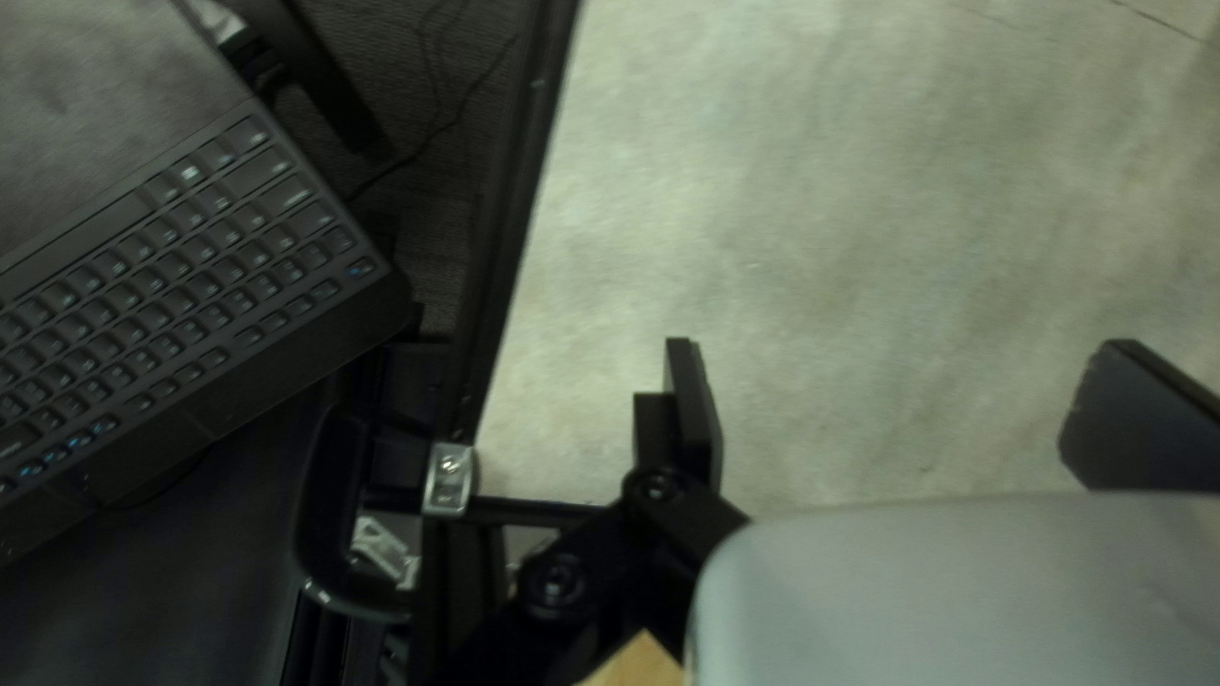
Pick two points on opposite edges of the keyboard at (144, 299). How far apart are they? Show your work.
Physical size ≈ 17.0 cm
Edge pixels: (91, 213), (225, 430)
Size in pixels = √((225 - 91)² + (430 - 213)²) = 255 px
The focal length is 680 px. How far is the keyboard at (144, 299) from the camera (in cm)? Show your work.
Depth = focal length · physical size / size in pixels = 680 · 17.0 / 255 = 45.3 cm
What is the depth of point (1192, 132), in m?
0.343
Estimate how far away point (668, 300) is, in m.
0.321
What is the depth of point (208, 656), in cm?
64.8
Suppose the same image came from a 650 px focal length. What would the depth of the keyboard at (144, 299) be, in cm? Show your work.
Depth = focal length · physical size / size in pixels = 650 · 17.0 / 255 = 43.3 cm
